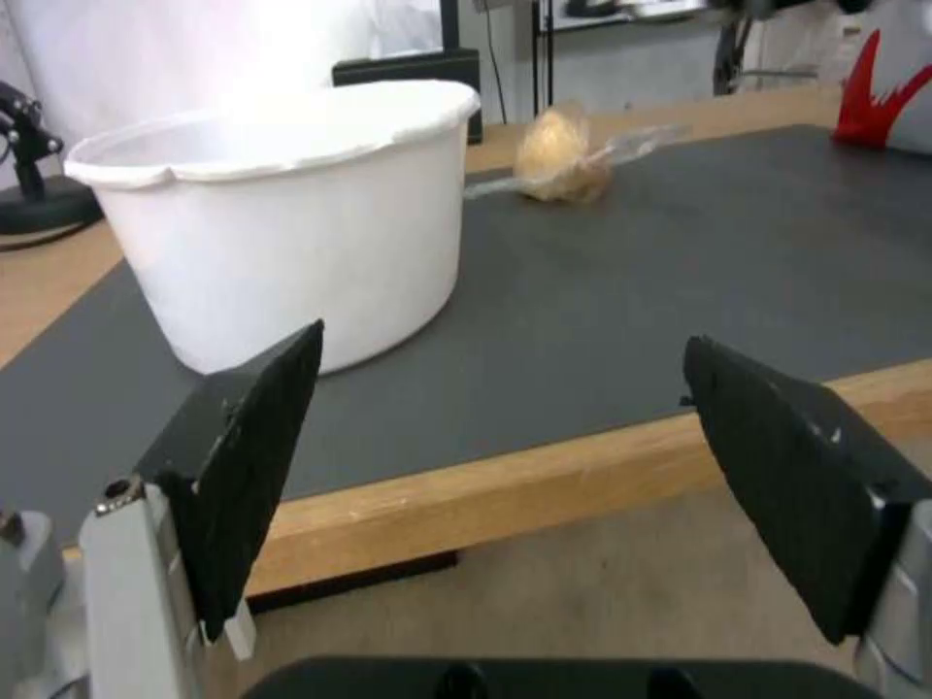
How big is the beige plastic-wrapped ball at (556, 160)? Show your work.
Real size ≈ 7.0 cm
Opposite edges: (517, 178), (591, 145)
Size in the image = √((591 - 517)² + (178 - 145)²) = 81 px
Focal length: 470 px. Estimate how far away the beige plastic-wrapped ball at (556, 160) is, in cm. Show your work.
Distance from the camera = focal length · real size / size in the image = 470 · 7.0 / 81 = 40.6 cm
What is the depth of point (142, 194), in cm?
20.5
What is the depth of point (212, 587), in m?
0.080
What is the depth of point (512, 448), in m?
0.208
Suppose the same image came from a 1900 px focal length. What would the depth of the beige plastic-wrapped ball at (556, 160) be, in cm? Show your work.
Distance from the camera = focal length · real size / size in the image = 1900 · 7.0 / 81 = 164.2 cm
